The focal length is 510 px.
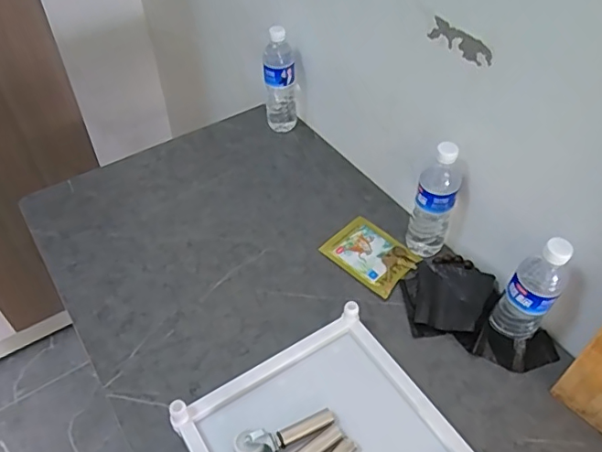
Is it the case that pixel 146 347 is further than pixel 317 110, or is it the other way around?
pixel 317 110

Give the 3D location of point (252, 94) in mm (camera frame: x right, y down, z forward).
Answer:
(-180, -482, 1891)

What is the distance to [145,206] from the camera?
956 millimetres

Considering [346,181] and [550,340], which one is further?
[346,181]

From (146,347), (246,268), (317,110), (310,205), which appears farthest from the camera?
(317,110)

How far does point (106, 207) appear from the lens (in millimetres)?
948

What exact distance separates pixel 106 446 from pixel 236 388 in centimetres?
84.3

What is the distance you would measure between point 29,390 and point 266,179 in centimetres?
93.9

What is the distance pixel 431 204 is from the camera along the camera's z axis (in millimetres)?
798

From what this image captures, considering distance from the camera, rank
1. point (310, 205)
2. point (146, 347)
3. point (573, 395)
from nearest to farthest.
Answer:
point (573, 395) < point (146, 347) < point (310, 205)

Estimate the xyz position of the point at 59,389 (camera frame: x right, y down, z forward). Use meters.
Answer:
(-0.662, 0.447, 1.408)

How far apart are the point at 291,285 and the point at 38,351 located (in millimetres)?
985

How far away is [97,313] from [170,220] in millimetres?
214

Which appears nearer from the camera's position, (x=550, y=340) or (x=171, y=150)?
(x=550, y=340)

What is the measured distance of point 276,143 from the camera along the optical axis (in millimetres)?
1092

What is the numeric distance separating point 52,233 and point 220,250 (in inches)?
11.69

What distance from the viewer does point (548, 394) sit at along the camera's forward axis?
0.721 metres

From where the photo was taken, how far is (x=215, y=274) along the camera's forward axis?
0.863m

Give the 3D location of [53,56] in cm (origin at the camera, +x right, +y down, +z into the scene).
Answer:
(-54.9, -37.6, 114.1)

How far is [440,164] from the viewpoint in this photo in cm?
76.8

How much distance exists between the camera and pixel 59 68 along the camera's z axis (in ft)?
3.858

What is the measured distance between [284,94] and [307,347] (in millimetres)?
570

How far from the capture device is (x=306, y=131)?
1119 mm
